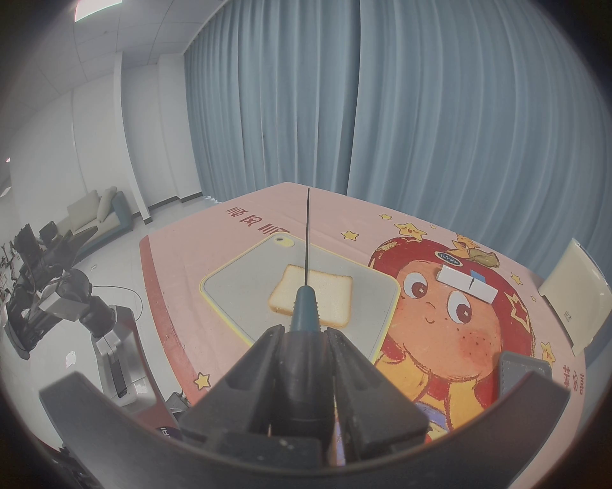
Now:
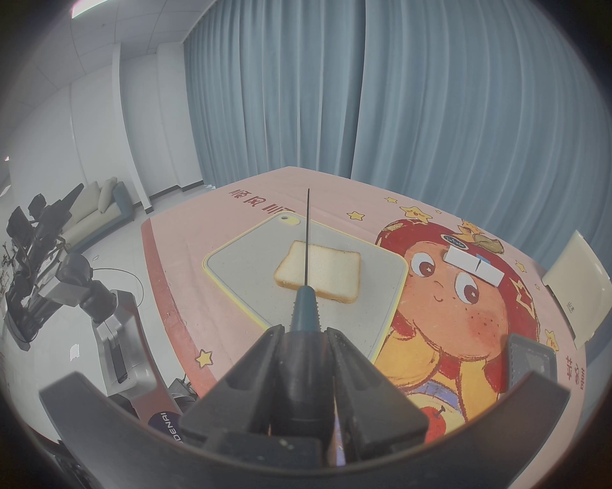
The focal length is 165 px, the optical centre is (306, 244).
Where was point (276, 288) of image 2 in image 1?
[270, 314]
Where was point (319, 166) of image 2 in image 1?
[316, 181]
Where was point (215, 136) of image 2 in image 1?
[214, 148]
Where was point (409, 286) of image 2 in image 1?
[401, 308]
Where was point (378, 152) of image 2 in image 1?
[373, 166]
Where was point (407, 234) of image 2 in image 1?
[401, 253]
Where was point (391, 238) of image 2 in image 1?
[384, 258]
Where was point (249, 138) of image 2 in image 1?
[247, 151]
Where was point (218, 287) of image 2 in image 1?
[214, 311]
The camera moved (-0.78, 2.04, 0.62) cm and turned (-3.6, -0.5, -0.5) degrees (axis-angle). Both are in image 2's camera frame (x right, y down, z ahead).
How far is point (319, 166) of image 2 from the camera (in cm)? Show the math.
Match in image 1: (316, 181)
Lens distortion: small
Without the rotation = (316, 181) rotated by (3.6, 0.5, 0.5) degrees = (318, 169)
Disparity in y = 169 - 166 = 3 px, too small to triangulate
Depth ~ 110.8 cm
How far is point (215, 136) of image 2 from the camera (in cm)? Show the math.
Match in image 1: (214, 148)
Lens distortion: too large to triangulate
Depth ~ 182.5 cm
